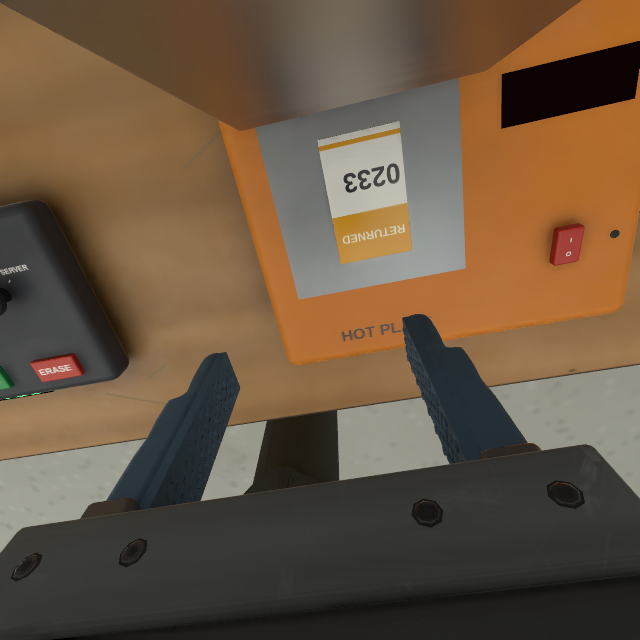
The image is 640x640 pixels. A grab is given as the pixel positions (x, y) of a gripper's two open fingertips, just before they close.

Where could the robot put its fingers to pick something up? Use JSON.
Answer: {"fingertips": [[534, 249], [593, 238]]}

